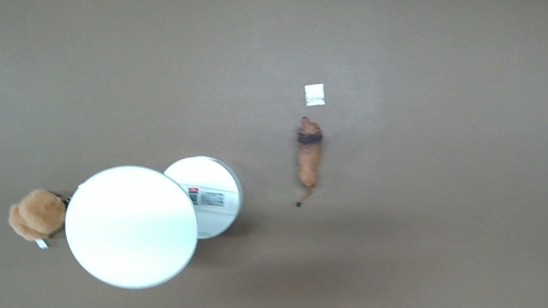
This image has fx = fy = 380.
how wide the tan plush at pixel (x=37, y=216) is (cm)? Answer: 7.8 cm.
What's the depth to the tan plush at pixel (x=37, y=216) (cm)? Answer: 52.7 cm.
